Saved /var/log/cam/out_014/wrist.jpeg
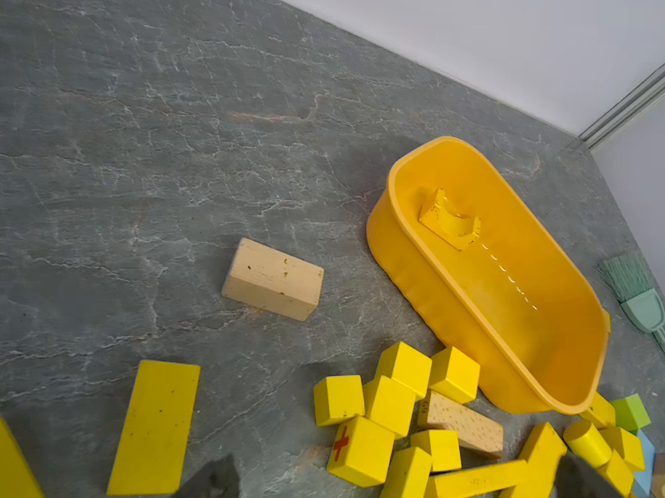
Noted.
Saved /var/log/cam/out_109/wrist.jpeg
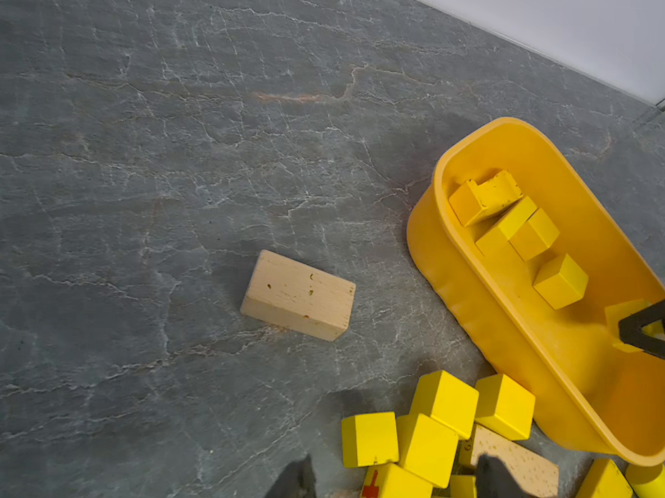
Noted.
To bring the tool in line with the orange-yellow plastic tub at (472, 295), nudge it right.
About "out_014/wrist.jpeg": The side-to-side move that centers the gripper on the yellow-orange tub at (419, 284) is 1.1 in right.
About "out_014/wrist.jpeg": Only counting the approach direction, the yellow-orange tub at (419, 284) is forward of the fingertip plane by 8.1 in.
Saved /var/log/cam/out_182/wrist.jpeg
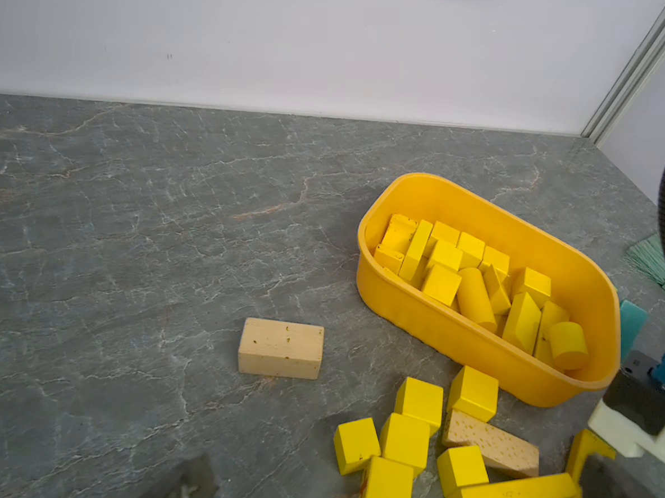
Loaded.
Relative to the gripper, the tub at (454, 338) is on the right.
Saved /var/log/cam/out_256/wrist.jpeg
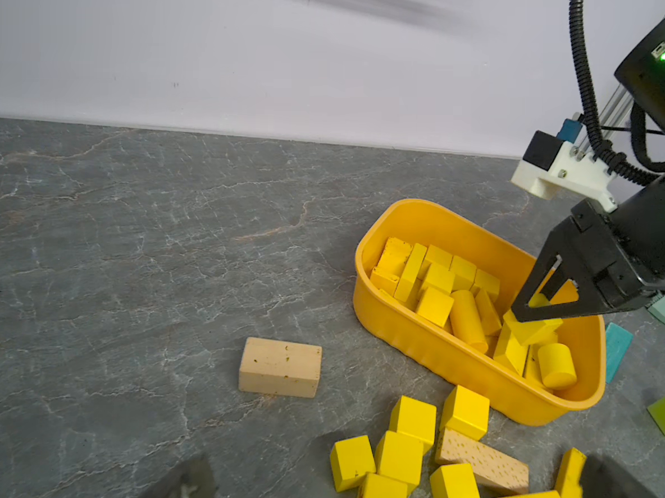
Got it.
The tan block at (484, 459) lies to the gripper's right.
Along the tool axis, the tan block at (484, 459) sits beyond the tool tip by 5.7 in.
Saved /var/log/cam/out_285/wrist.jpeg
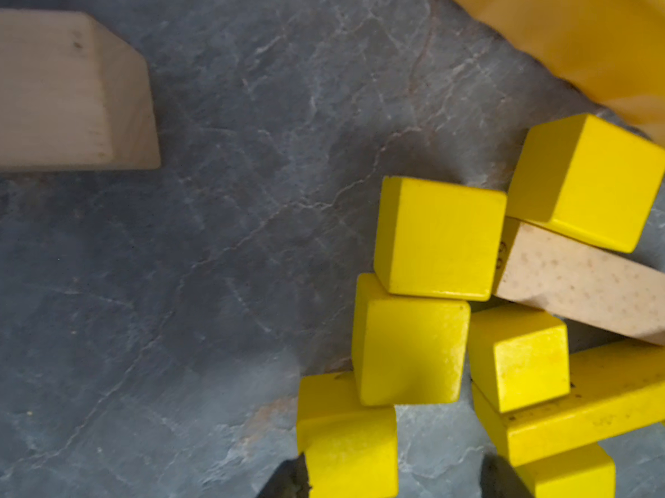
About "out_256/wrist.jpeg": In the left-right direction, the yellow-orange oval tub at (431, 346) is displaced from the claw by 1.6 in right.
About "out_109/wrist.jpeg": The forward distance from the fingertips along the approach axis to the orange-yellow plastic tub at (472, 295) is 6.1 in.
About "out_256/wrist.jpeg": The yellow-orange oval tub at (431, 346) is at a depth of 13.0 in.
